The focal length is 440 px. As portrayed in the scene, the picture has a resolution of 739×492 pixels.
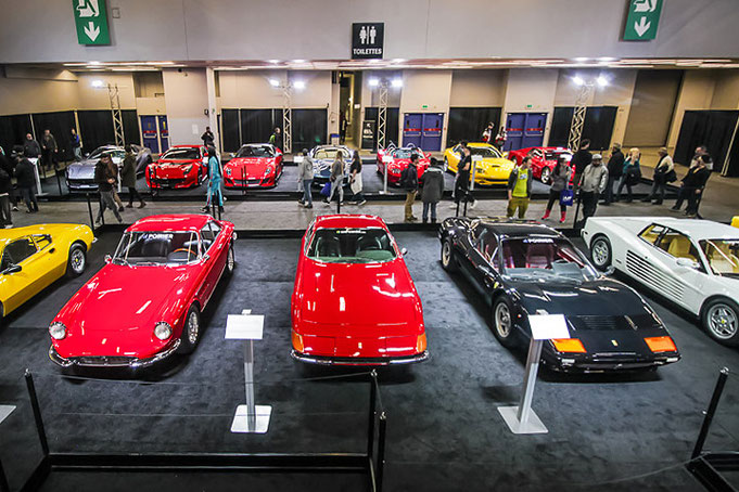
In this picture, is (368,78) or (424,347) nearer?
(424,347)

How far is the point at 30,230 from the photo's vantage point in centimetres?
731

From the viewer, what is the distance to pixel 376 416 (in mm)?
4578

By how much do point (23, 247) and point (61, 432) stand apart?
397 centimetres

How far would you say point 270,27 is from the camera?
10.7 meters

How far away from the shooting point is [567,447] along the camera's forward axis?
427 cm

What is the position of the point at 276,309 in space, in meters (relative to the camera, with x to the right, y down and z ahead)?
(-1.47, 1.00, 6.89)

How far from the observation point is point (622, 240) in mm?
7930

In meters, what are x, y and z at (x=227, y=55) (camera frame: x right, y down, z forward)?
(-3.52, -4.72, 10.87)

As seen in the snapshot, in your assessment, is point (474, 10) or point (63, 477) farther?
point (474, 10)

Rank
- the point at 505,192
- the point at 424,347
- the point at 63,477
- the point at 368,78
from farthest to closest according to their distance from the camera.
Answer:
the point at 368,78 > the point at 505,192 > the point at 424,347 > the point at 63,477

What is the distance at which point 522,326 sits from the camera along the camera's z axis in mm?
5539

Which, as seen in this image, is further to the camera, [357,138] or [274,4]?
[357,138]

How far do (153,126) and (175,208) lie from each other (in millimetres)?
11198

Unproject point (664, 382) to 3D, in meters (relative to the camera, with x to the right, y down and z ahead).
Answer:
(3.58, 1.65, 5.32)

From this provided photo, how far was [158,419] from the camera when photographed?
448 centimetres

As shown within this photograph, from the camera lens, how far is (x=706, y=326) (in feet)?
20.8

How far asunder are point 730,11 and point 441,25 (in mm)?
7015

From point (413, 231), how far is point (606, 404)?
6.56 meters

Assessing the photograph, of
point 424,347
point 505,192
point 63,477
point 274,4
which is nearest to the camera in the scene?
point 63,477

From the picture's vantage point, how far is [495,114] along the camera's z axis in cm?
2284

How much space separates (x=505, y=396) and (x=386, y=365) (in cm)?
140

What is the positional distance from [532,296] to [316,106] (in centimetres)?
1840
